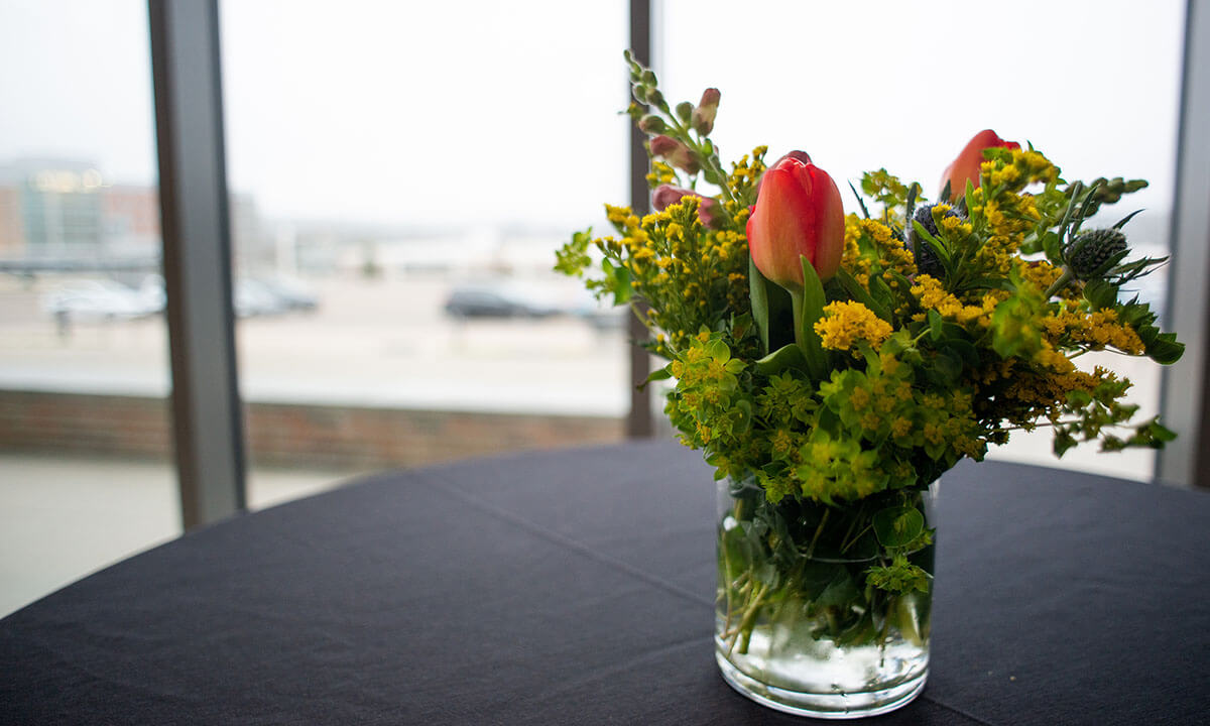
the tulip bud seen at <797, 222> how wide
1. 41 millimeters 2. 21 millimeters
1
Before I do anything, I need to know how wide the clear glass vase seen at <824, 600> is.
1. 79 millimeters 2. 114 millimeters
2
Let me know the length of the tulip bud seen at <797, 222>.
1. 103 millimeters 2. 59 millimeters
2
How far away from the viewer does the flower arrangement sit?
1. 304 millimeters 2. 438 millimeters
2
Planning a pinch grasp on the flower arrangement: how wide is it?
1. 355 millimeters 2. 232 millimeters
2
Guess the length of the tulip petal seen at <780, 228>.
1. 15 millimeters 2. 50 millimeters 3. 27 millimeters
2
